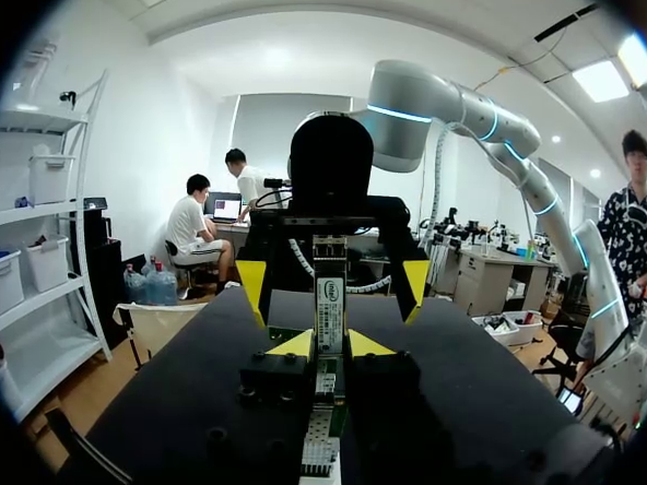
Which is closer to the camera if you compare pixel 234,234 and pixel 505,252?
Pixel 505,252.

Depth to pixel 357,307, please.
About 0.58 m.

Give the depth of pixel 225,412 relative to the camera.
About 0.21 m.

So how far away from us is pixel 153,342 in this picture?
About 0.63 m.

